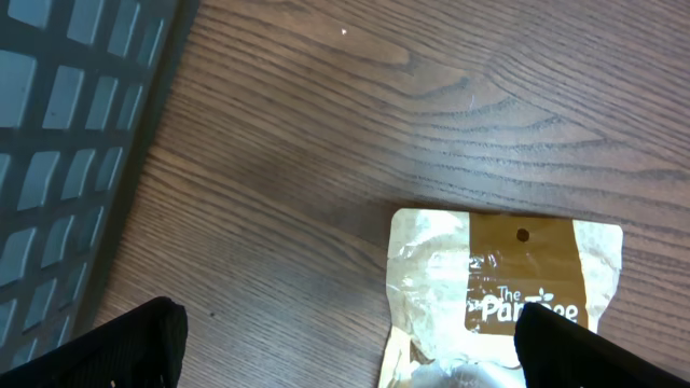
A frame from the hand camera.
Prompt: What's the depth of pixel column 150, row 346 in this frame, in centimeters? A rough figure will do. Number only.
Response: 8

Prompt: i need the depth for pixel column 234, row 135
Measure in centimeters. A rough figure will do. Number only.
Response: 24

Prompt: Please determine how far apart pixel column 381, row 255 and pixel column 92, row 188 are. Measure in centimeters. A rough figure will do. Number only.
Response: 17

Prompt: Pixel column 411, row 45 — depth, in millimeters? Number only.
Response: 220

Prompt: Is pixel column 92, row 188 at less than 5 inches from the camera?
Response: No.

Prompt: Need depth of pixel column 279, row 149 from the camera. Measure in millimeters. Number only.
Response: 234

